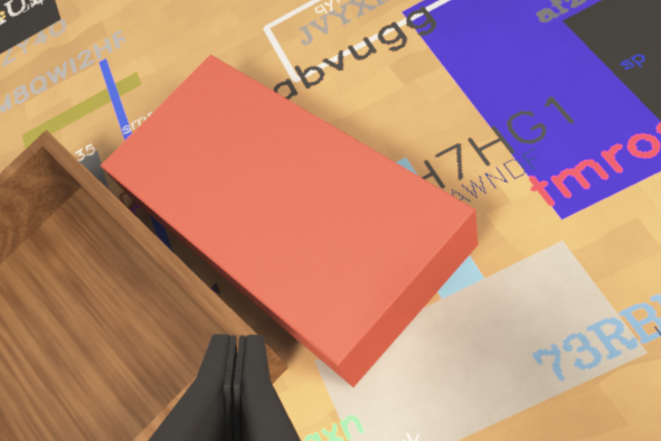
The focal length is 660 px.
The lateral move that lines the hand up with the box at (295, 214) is 1.7 cm to the right.
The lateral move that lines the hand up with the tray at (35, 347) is 12.2 cm to the left.
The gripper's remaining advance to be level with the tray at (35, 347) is 15.7 cm.
